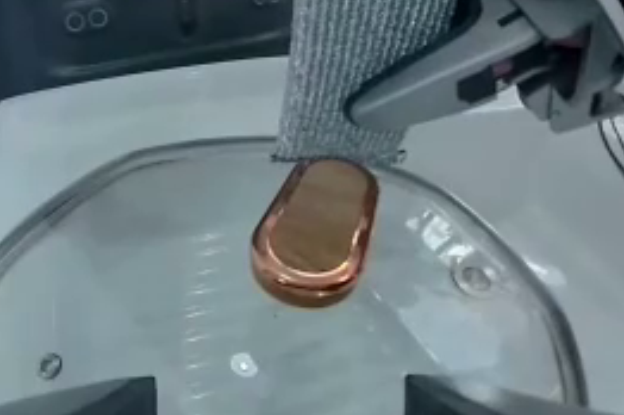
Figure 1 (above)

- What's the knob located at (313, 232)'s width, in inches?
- 1.5 inches
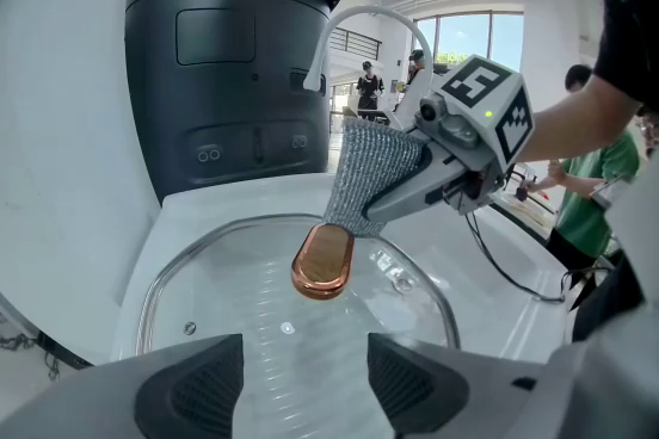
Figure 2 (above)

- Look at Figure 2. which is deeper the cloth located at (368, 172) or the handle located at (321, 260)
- The cloth
